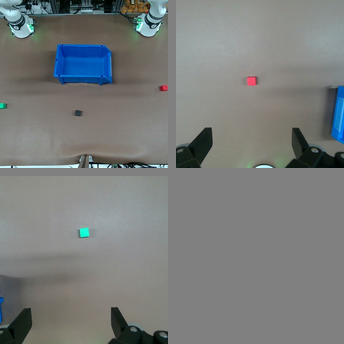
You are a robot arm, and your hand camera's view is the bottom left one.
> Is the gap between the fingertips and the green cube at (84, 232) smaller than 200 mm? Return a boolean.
false
